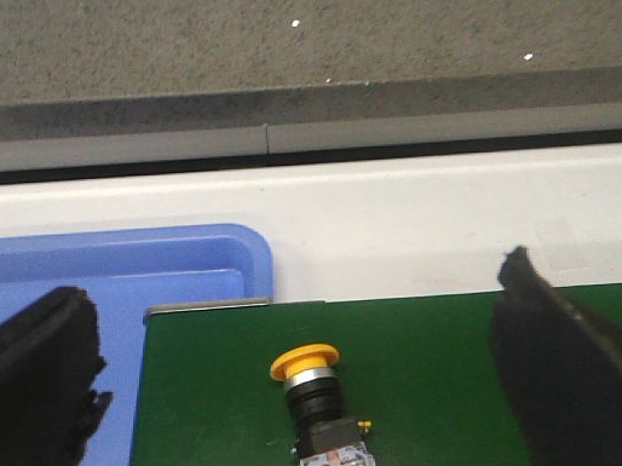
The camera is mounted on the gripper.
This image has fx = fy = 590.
The photo places the surface at (x=525, y=41) at a depth of 49.0 centimetres.
The distance separating the surface at (x=387, y=136) and the surface at (x=525, y=41) is roughly 13.6 centimetres.
Between the surface at (x=387, y=136) and the surface at (x=114, y=344), the one closer to the camera is the surface at (x=114, y=344).
The nearer to the camera, of the surface at (x=167, y=91) and the surface at (x=468, y=5), is the surface at (x=167, y=91).
From the viewpoint of this photo, the surface at (x=86, y=156) is 50.8 centimetres away.
